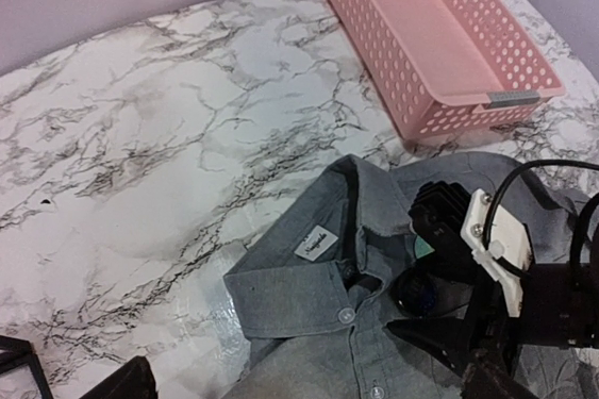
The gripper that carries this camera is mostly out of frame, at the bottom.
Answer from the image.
The white label is located 19.6cm from the end effector's fingertips.
In the end effector's own frame, reaching the shirt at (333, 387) takes a move of 1.8cm to the right, 13.7cm down and 9.5cm forward.
Ignoring sideways offset, the white button at (347, 314) is ahead of the fingertips along the gripper's pointing direction by 11.7cm.
To be in line with the white button at (347, 314), the fingertips should slide 2.6cm to the right.
